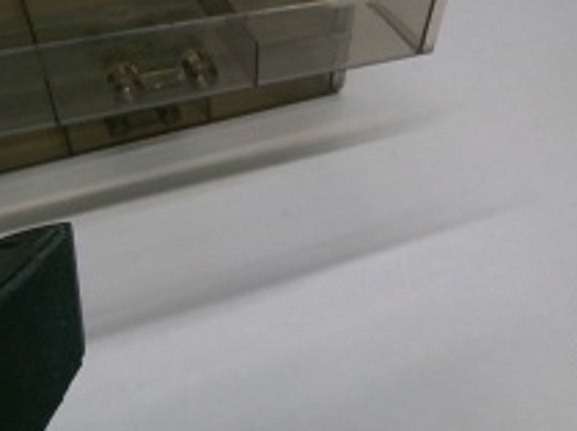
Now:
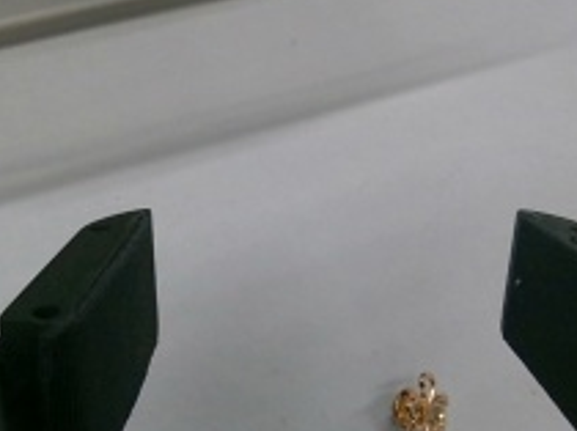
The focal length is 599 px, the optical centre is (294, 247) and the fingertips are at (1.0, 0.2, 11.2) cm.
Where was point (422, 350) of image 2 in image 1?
out of view
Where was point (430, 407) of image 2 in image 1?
out of view
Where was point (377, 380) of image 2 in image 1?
out of view
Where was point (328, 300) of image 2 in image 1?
out of view
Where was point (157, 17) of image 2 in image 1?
[172, 193]
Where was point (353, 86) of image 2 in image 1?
[334, 247]
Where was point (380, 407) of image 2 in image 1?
out of view
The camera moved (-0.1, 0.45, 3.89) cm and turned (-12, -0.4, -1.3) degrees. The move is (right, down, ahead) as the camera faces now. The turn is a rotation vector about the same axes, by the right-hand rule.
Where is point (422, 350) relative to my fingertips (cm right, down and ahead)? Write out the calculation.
In image 1: out of view, so can't triangulate
Estimated depth ≈ 16.6 cm
Right of the camera = (x - centre x) · depth / focal length = (422 - 294) · 16.6 / 599 = 3.5 cm
Down from the camera = (y - centre y) · depth / focal length = (350 - 247) · 16.6 / 599 = 2.9 cm
From the fingertips = (right, down, depth) - fingertips = (3.5, 2.9, 16.6) - (1.0, 0.2, 11.2) = (2.5, 2.7, 5.4) cm
Between the fingers? no
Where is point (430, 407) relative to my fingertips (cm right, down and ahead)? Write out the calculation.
In image 1: out of view, so can't triangulate
Estimated depth ≈ 15.2 cm
Right of the camera = (x - centre x) · depth / focal length = (430 - 294) · 15.2 / 599 = 3.5 cm
Down from the camera = (y - centre y) · depth / focal length = (407 - 247) · 15.2 / 599 = 4.1 cm
From the fingertips = (right, down, depth) - fingertips = (3.5, 4.1, 15.2) - (1.0, 0.2, 11.2) = (2.5, 3.9, 4.0) cm
Between the fingers? no
